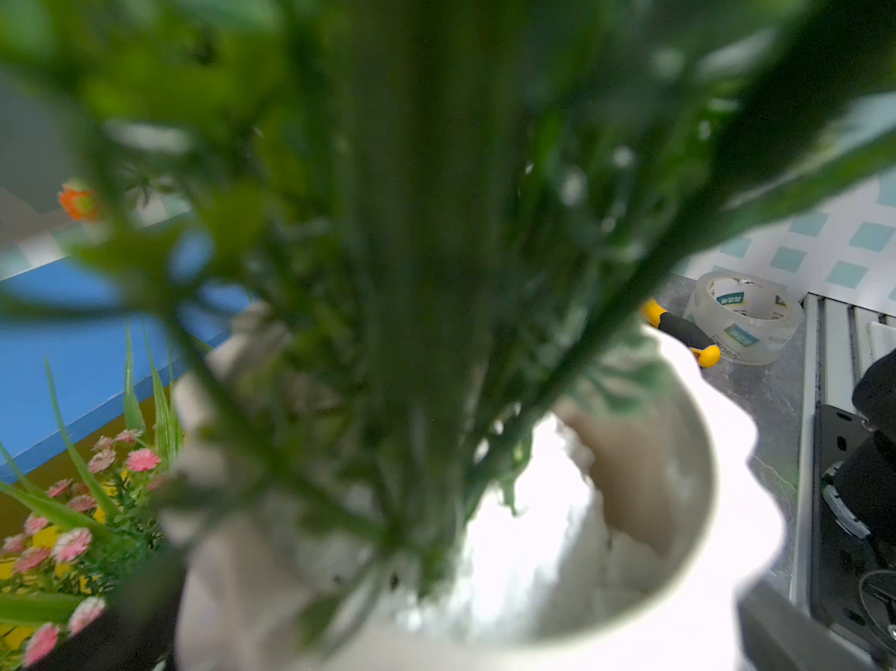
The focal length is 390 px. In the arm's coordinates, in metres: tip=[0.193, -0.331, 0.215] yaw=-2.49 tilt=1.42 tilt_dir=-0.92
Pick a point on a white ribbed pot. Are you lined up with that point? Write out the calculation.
White ribbed pot: at (690, 504)
Spot straight below the gripper: (450, 613)
Error right in the picture ≈ 0.038 m
Error up in the picture ≈ -0.014 m, ignoring height (the point only appears above the landing spot because of the viewpoint)
Picture right, in the arm's axes = (cos(yaw), sin(yaw)) = (cos(-2.49), sin(-2.49)) = (-0.795, -0.606)
Picture up, in the arm's axes = (-sin(yaw), cos(yaw)) = (0.606, -0.795)
Move = error right × picture right + error up × picture up = 0.038 × (-0.795, -0.606) + (-0.014) × (0.606, -0.795) = (-0.039, -0.012) m
Target = tip + move = (0.193, -0.331) + (-0.039, -0.012) = (0.154, -0.343) m
Distance to move = √((-0.039)² + (-0.012)²) = 0.041 m
Lined up (within 0.02 m)? 0.041 ≥ 0.02, so no
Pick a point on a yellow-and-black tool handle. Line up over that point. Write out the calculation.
Yellow-and-black tool handle: at (701, 341)
Spot straight below the gripper: (450, 613)
Error right in the picture ≈ 0.264 m
Error up in the picture ≈ 0.269 m
Picture right, in the arm's axes = (cos(yaw), sin(yaw)) = (cos(-2.49), sin(-2.49)) = (-0.795, -0.606)
Picture up, in the arm's axes = (-sin(yaw), cos(yaw)) = (0.606, -0.795)
Move = error right × picture right + error up × picture up = 0.264 × (-0.795, -0.606) + 0.269 × (0.606, -0.795) = (-0.047, -0.374) m
Target = tip + move = (0.193, -0.331) + (-0.047, -0.374) = (0.146, -0.705) m
Distance to move = √((-0.047)² + (-0.374)²) = 0.377 m
Lined up before moving (within 0.02 m)? 0.377 ≥ 0.02, so no
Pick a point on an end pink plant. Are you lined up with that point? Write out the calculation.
End pink plant: at (144, 460)
Spot straight below the gripper: (450, 613)
Error right in the picture ≈ -0.135 m
Error up in the picture ≈ 0.057 m
Picture right, in the arm's axes = (cos(yaw), sin(yaw)) = (cos(-2.49), sin(-2.49)) = (-0.795, -0.606)
Picture up, in the arm's axes = (-sin(yaw), cos(yaw)) = (0.606, -0.795)
Move = error right × picture right + error up × picture up = -0.135 × (-0.795, -0.606) + 0.057 × (0.606, -0.795) = (0.142, 0.036) m
Target = tip + move = (0.193, -0.331) + (0.142, 0.036) = (0.335, -0.295) m
Distance to move = √(0.142² + 0.036²) = 0.146 m
Lined up (within 0.02 m)? 0.146 ≥ 0.02, so no
